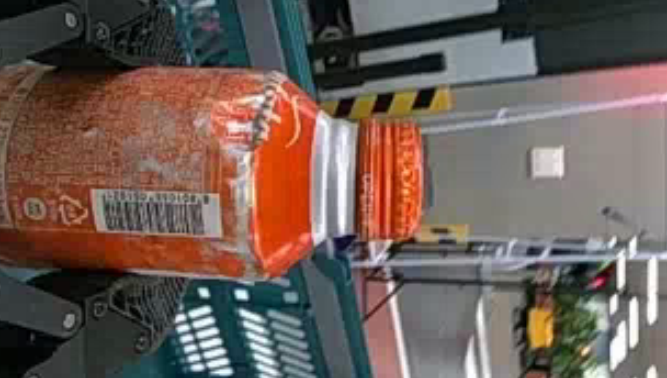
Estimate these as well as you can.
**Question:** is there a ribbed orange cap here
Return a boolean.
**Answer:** true

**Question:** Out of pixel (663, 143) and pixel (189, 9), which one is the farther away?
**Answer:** pixel (663, 143)

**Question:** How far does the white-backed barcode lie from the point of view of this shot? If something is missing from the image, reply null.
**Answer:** ~12.7 cm

